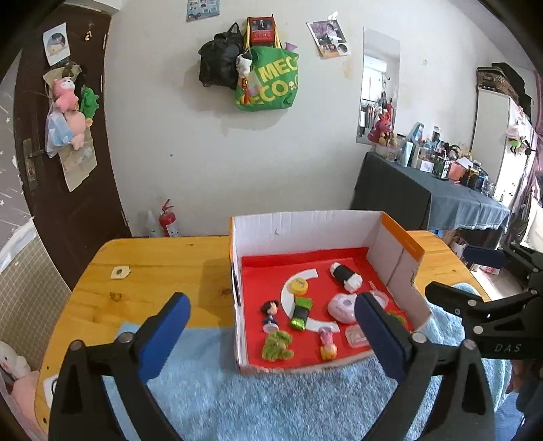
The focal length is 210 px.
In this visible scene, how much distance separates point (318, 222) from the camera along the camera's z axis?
0.352 m

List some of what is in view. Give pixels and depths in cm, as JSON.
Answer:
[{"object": "cluttered dark-clothed table", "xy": [441, 190], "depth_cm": 75.6}, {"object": "pale pink round case", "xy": [343, 307], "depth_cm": 27.9}, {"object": "green roll", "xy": [300, 312], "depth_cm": 28.8}, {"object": "small white tile", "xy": [119, 272], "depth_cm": 35.2}, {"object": "open cardboard box", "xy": [299, 226], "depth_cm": 35.0}, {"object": "small doll", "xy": [270, 314], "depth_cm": 28.4}]

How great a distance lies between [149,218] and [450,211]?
6.278ft

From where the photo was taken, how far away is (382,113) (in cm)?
106.9

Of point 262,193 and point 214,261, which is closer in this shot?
point 214,261

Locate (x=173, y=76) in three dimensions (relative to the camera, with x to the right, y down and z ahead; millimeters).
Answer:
(-592, -952, 871)

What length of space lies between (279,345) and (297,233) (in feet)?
0.631

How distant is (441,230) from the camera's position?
0.831 metres

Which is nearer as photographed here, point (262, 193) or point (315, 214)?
point (315, 214)

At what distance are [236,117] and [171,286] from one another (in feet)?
3.542

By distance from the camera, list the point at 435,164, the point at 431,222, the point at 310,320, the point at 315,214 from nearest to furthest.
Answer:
the point at 310,320 < the point at 315,214 < the point at 431,222 < the point at 435,164

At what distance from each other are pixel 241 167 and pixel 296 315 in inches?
45.15

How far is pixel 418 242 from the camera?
469 millimetres

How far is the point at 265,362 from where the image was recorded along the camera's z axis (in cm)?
23.2

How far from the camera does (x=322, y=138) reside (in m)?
1.186

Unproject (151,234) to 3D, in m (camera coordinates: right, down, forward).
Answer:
(-0.975, 0.001, 1.486)

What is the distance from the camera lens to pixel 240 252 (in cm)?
35.8

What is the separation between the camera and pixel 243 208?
1.438 meters
